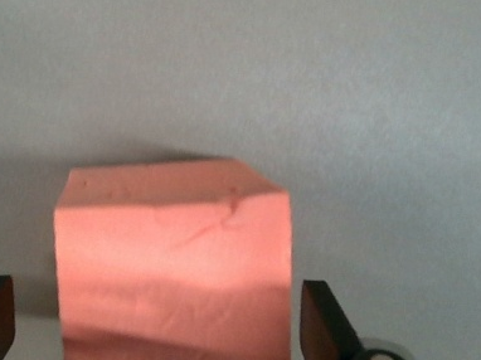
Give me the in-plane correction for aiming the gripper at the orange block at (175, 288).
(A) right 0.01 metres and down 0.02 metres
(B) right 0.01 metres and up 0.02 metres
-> (B)
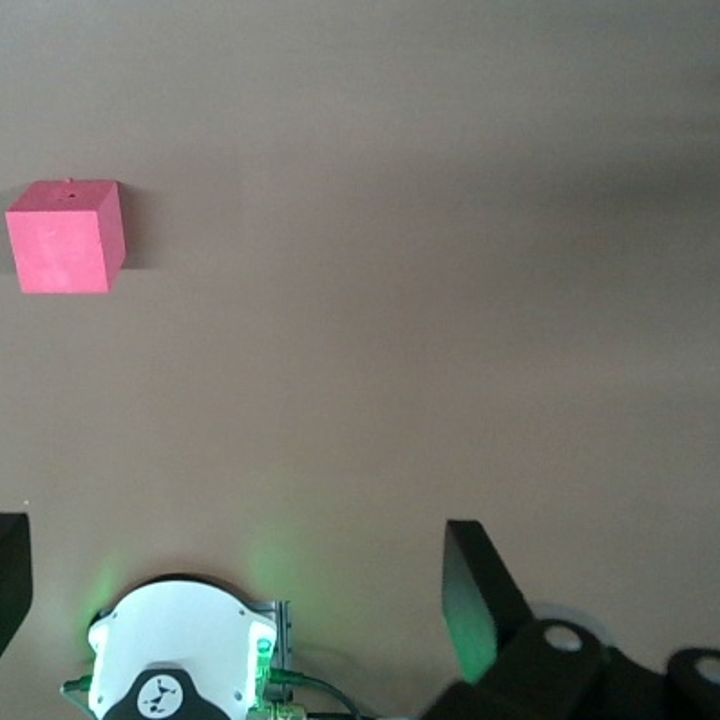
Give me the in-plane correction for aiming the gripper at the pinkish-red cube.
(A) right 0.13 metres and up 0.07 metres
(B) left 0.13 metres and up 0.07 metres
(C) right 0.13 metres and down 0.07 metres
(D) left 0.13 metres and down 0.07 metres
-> (B)
